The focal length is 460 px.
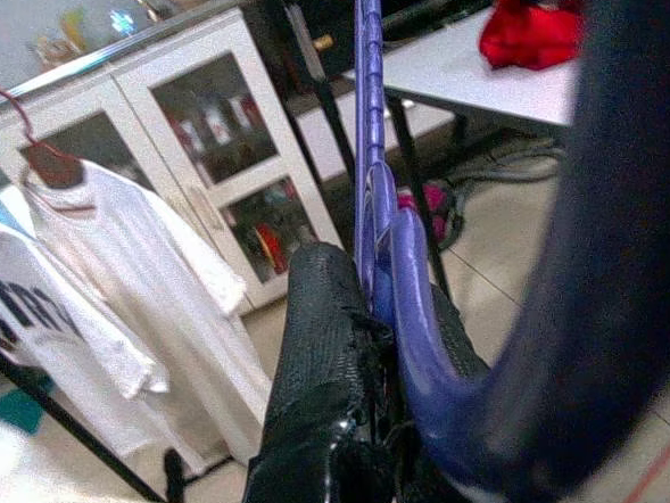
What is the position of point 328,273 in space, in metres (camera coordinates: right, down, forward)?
(-0.001, 0.004, 0.077)

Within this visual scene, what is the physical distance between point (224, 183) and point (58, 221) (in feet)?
2.066

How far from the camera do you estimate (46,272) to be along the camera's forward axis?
24.04 inches

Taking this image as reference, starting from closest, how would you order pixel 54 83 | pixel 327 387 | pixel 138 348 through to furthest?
pixel 327 387
pixel 138 348
pixel 54 83

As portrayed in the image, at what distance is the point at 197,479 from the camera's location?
3.550 ft

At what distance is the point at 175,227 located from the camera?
656mm

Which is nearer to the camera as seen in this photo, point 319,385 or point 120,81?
point 319,385

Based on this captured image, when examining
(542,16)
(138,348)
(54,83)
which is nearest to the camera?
(542,16)

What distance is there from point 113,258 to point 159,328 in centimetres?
13.5

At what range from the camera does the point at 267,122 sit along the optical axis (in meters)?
1.269

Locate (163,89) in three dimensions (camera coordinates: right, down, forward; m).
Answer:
(-0.440, -0.415, 1.177)

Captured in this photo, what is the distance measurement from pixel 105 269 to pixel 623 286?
76.3 cm

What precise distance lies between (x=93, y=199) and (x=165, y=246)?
0.387ft

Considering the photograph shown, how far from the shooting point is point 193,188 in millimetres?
1289

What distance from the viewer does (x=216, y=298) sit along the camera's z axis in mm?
694

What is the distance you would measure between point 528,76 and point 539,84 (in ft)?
0.125

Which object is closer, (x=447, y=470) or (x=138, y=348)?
(x=447, y=470)

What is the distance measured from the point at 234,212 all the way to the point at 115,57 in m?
0.499

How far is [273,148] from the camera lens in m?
1.327

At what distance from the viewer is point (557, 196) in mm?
51

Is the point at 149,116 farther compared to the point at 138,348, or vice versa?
the point at 149,116

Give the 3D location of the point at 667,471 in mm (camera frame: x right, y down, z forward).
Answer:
(570, 377, 783)

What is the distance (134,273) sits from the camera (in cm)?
71.7
